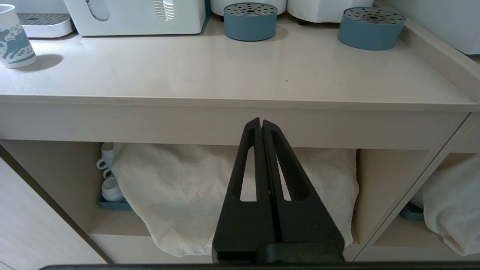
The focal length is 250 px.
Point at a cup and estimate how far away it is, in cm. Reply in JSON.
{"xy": [112, 194], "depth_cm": 73.6}
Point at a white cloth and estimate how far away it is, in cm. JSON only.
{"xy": [452, 185], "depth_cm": 61.1}
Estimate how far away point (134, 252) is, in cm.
78.9
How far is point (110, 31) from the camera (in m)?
0.538
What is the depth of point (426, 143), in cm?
41.1
